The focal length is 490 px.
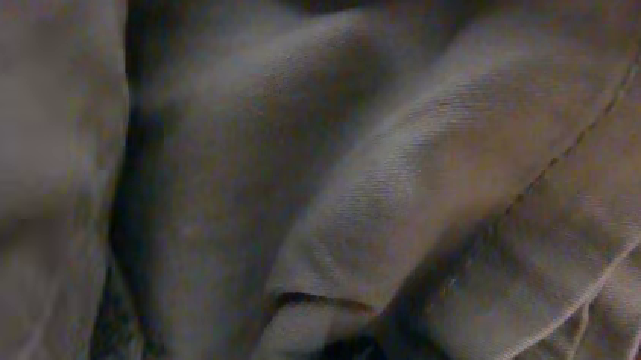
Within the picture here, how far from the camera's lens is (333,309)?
0.094 metres

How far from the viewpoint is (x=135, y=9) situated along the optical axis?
0.112 m

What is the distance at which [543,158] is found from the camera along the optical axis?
0.085 m

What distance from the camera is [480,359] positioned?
0.085m

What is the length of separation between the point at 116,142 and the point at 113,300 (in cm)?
3.7

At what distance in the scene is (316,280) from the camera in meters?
0.094

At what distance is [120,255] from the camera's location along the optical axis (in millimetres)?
117

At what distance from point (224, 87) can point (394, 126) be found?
37 millimetres

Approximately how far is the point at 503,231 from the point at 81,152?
0.086 meters

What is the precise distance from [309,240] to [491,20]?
0.052m

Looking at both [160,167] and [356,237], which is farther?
[160,167]

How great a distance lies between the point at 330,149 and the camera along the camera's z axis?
0.319 feet

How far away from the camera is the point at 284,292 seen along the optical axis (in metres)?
0.099

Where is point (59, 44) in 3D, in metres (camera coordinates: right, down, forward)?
(-0.052, -0.027, 0.104)

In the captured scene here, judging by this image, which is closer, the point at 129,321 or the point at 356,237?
the point at 356,237

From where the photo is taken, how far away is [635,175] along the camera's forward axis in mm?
78

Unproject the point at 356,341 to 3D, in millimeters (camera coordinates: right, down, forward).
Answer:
(7, 30, 91)

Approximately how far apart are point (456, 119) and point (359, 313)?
4.0 centimetres

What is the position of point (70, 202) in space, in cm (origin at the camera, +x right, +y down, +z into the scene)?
(-5.1, 0.5, 10.4)

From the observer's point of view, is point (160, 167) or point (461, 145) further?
point (160, 167)
